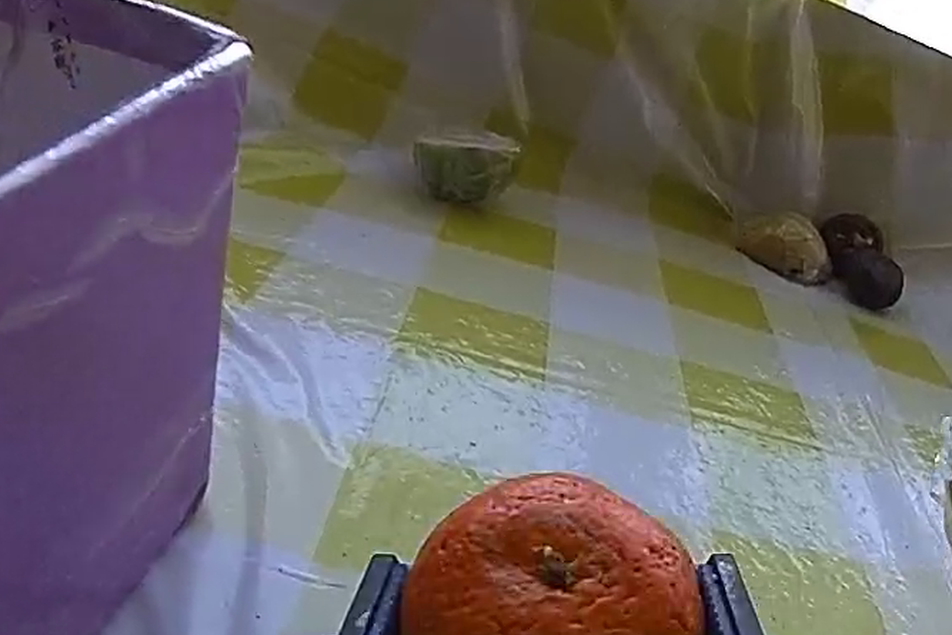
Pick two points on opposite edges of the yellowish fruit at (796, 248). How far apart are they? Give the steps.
True size ≈ 5.9 cm
Edge pixels: (744, 223), (829, 265)
Apparent size = √((829 - 744)² + (265 - 223)²) = 95 px
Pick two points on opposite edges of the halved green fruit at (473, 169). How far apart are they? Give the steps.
True size ≈ 5.0 cm
Edge pixels: (417, 169), (514, 169)
Apparent size = 514 - 417 = 97 px
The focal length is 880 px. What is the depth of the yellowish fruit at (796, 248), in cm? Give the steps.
Distance from the camera = focal length · true size / apparent size = 880 · 5.9 / 95 = 54.7 cm
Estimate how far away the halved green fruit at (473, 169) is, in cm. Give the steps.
Distance from the camera = focal length · true size / apparent size = 880 · 5.0 / 97 = 45.4 cm
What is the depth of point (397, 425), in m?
0.279
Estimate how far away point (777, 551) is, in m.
0.279
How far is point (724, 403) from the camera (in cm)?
35.8
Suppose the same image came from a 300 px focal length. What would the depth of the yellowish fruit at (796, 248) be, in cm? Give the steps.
Distance from the camera = focal length · true size / apparent size = 300 · 5.9 / 95 = 18.6 cm
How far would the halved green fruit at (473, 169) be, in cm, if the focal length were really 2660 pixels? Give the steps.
Distance from the camera = focal length · true size / apparent size = 2660 · 5.0 / 97 = 137.1 cm
